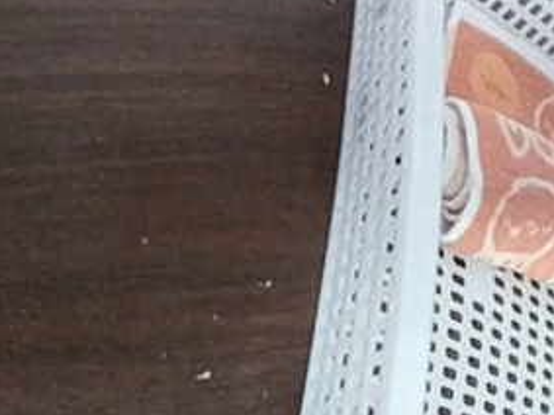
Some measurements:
1. Estimate how far from the lens point [325, 149] is.
(A) 309 millimetres
(B) 104 millimetres
(C) 179 millimetres
A
2. distance from camera to point [159, 165]?
(A) 261 millimetres
(B) 436 millimetres
(C) 728 millimetres
(D) 1214 millimetres
A
3. Depth of point [257, 386] from the viewer?
(A) 253 millimetres
(B) 538 millimetres
A
4. distance from camera to point [28, 177]?
(A) 231 millimetres
(B) 327 millimetres
A
5. From the viewpoint of this shot, is point [202, 257] under 600 millimetres away?
(A) Yes
(B) No
A
6. What's the depth of point [206, 298] in this frame?
(A) 379 millimetres
(B) 253 millimetres
(C) 169 millimetres
(D) 113 millimetres
B
